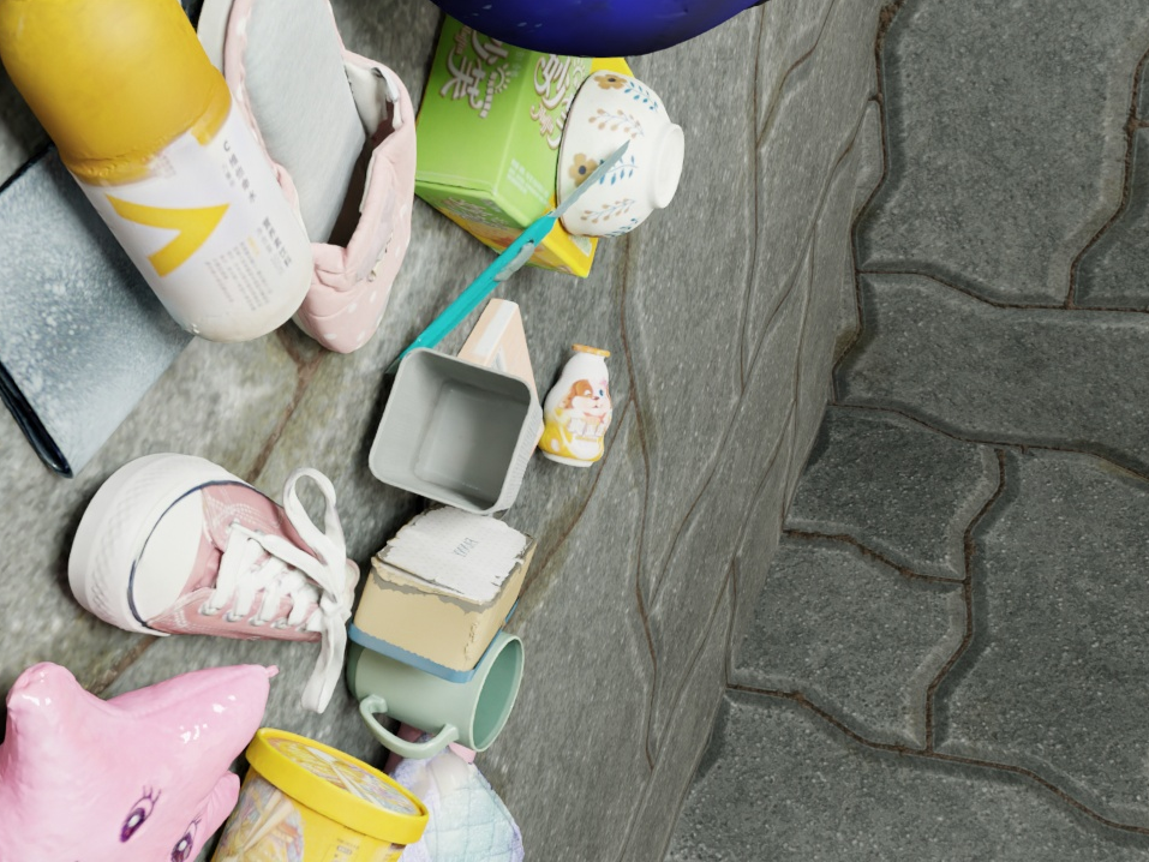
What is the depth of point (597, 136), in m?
0.72
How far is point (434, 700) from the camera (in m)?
0.73
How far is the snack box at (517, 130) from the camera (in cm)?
76.1
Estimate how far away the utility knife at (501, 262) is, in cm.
71.5
